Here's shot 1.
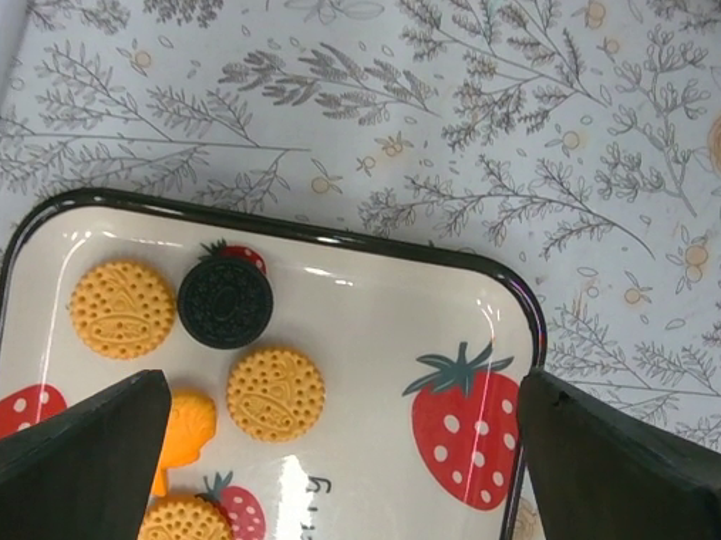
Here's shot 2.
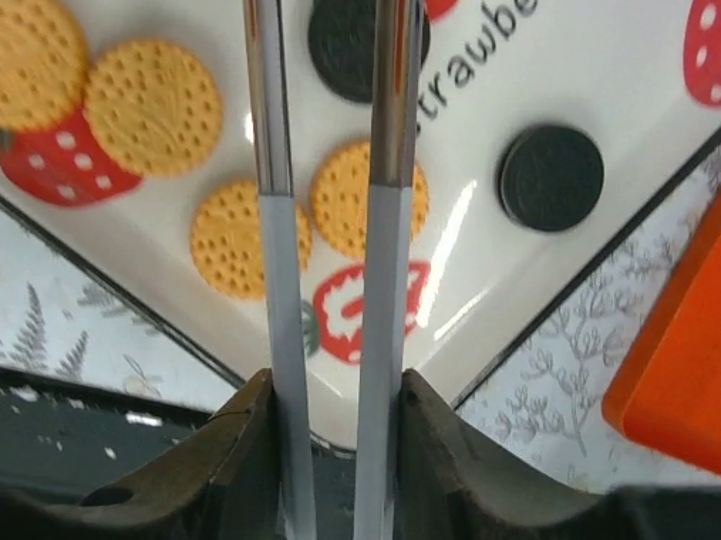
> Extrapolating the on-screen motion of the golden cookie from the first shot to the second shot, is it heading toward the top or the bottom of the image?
the top
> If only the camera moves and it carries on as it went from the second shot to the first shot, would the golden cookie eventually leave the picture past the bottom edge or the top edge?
the bottom edge
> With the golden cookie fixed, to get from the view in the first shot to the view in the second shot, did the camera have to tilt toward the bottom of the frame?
yes
